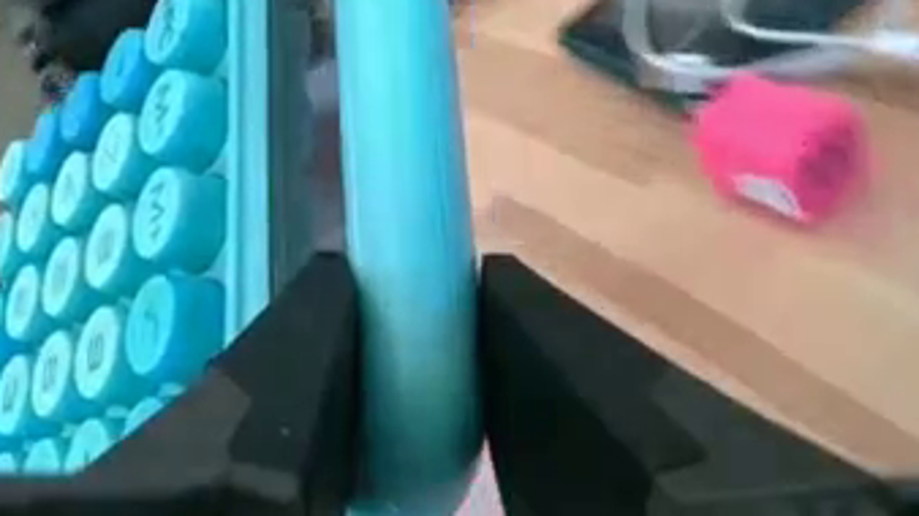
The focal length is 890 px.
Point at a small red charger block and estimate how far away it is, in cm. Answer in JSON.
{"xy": [778, 134], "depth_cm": 27.0}
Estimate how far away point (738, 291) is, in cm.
28.2
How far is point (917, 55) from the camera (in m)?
0.307
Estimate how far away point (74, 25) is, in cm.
42.8
